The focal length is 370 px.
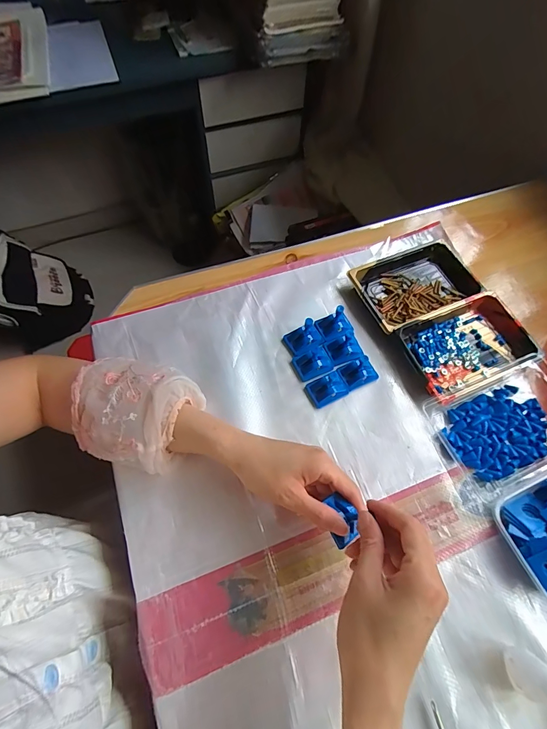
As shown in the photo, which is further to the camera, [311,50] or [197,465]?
[311,50]

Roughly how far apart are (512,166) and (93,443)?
1.558 meters

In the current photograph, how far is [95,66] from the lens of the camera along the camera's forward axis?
2.738 feet

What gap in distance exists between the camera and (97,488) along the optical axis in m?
0.840

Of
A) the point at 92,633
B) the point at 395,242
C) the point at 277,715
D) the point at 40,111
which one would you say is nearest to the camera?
the point at 277,715

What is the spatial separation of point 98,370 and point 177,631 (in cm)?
26.2

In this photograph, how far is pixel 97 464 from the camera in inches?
33.62

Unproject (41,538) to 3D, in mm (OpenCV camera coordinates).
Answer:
(-213, 159, 338)

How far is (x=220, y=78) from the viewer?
921 millimetres

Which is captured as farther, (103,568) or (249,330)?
(249,330)

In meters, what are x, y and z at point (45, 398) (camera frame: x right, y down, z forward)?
(-0.242, 0.036, 0.390)

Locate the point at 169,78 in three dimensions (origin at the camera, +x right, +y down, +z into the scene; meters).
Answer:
(-0.248, -0.681, 0.878)

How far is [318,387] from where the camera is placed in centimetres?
44.3

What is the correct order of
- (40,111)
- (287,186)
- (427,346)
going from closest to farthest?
(427,346) < (40,111) < (287,186)

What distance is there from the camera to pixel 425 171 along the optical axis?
1.402 metres

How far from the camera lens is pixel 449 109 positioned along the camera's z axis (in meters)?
1.238

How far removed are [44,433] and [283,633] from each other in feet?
2.344

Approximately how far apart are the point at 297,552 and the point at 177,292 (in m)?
0.361

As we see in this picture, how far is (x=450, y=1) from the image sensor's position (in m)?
1.002

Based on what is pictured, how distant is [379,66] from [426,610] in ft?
4.754

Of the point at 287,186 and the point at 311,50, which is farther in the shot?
the point at 287,186

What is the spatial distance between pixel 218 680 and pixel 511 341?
507 mm

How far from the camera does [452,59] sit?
1.126m
